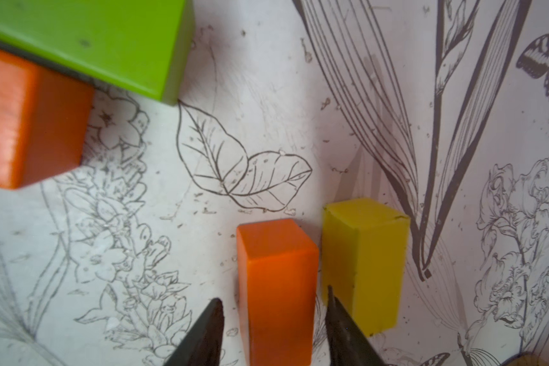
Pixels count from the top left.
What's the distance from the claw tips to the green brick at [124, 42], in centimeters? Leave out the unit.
10.1
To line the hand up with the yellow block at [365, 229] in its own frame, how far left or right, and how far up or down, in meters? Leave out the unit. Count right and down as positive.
(+0.038, -0.032)
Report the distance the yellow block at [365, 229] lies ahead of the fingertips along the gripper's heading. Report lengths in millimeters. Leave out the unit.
13
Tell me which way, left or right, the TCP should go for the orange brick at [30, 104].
left
